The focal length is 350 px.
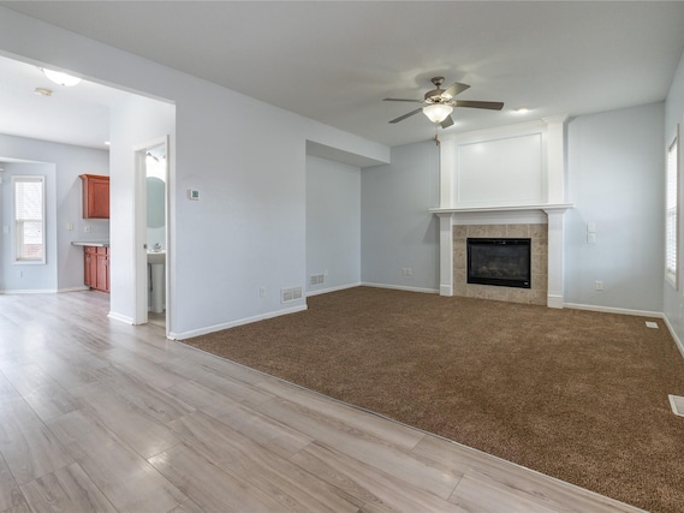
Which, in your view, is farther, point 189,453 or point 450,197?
point 450,197

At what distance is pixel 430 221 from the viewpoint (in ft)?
21.9

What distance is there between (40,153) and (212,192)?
5017 mm

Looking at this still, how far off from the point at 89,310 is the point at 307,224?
362 centimetres

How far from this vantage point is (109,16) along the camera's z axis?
271cm

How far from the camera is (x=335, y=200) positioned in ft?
23.1

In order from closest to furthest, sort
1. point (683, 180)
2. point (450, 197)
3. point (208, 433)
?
point (208, 433), point (683, 180), point (450, 197)

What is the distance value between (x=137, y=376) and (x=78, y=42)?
282 centimetres

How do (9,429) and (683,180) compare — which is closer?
(9,429)

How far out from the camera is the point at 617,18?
2813mm

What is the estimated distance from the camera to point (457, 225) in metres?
6.35

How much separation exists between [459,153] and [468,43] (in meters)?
3.25

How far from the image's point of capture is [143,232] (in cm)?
436

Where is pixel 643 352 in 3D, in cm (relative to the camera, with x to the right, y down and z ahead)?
(281, 89, 332)

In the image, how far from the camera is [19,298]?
607 centimetres

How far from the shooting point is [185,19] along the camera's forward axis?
277 centimetres

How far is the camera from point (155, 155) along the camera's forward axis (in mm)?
5501

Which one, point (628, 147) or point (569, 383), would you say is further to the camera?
point (628, 147)

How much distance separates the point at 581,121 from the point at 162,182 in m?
6.48

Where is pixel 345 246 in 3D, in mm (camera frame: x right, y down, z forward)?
(74, -198, 7255)

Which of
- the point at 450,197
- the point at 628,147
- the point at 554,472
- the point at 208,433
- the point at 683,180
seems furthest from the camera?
the point at 450,197

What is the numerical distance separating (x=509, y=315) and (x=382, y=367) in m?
2.70

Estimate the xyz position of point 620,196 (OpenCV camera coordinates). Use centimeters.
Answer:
(385, -83, 492)
